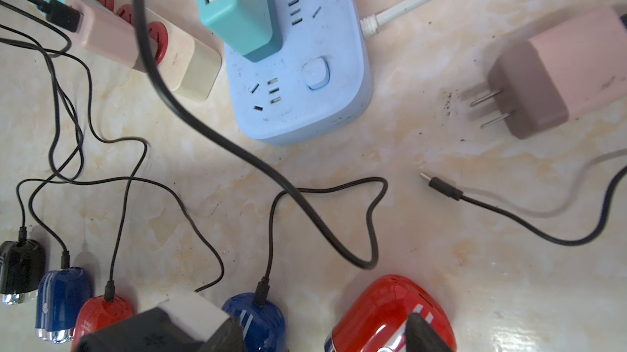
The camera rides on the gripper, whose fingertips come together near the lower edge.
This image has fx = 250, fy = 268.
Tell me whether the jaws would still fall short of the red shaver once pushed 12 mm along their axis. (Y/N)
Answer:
Y
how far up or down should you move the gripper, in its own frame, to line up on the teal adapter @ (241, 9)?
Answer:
up: 106 mm
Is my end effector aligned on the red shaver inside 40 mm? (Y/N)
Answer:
N
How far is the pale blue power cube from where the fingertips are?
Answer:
136 mm
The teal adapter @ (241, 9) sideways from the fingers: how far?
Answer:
left: 44 mm
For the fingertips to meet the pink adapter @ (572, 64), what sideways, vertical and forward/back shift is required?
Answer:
right: 112 mm, up: 83 mm, forward: 63 mm
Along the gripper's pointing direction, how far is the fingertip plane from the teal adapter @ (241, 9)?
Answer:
93 mm
